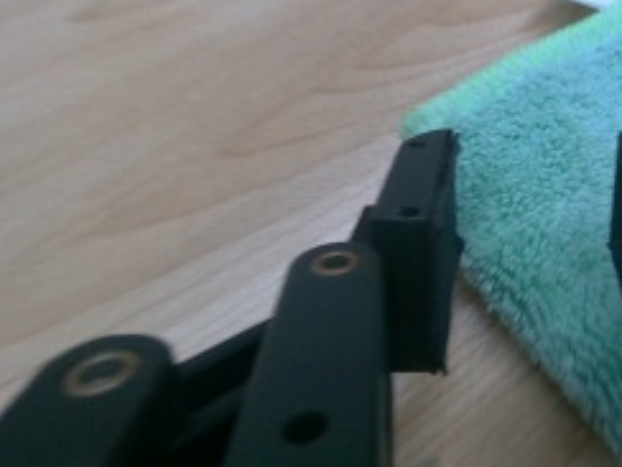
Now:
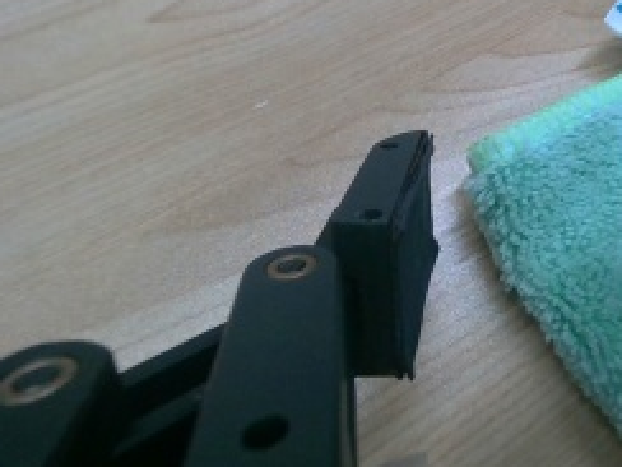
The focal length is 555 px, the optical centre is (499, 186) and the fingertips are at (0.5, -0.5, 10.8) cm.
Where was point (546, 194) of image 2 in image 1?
[478, 162]
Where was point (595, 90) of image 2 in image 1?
[527, 51]
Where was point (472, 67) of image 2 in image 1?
[410, 39]
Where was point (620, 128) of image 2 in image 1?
[554, 88]
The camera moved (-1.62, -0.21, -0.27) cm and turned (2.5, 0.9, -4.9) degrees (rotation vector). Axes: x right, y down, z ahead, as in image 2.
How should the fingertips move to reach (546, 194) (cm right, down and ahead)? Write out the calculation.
Same point in image 1: (478, 162)
Lens distortion: small
Corrected for the turn = (478, 162) rotated by (-2.5, -0.9, 4.9) degrees = (470, 184)
Disparity in x = 470 − 546 = -76 px
Pixels from centre = 470 − 499 = -29 px
Depth = (focal length × move right − pixels from centre × move ahead) / disparity = (555 × (-1.62) − (-29) × (-0.27)) / (-76) = (-899.1 − 7.83) / (-76) = -906.93 / (-76) = 11.9 cm
Right of the camera = (x − centre x) × depth / focal length = (546 − 499) × 11.9 / 555 = 1.0 cm
Down from the camera = (y − centre y) × depth / focal length = (194 − 186) × 11.9 / 555 = 0.2 cm
Offset = (right, down, depth) − fingertips = (1.0, 0.2, 11.9) − (0.5, -0.5, 10.8) = (0.5, 0.7, 1.1) cm
Between the fingers? maybe
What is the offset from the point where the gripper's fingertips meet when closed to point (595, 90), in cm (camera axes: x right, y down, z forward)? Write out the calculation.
Same point in image 1: (527, 51)
Lens distortion: small
Corrected for the turn = (527, 51) rotated by (-2.5, -0.9, 4.9) degrees = (528, 79)
Disparity in x = 528 − 595 = -67 px
Pixels from centre = 528 − 499 = 29 px
Depth = (focal length × move right − pixels from centre × move ahead) / disparity = (555 × (-1.62) − 29 × (-0.27)) / (-67) = (-899.1 − (-7.83)) / (-67) = -891.27 / (-67) = 13.3 cm
Right of the camera = (x − centre x) × depth / focal length = (595 − 499) × 13.3 / 555 = 2.3 cm
Down from the camera = (y − centre y) × depth / focal length = (90 − 186) × 13.3 / 555 = -2.3 cm
Offset = (right, down, depth) − fingertips = (2.3, -2.3, 13.3) − (0.5, -0.5, 10.8) = (1.8, -1.8, 2.5) cm
Between the fingers? no
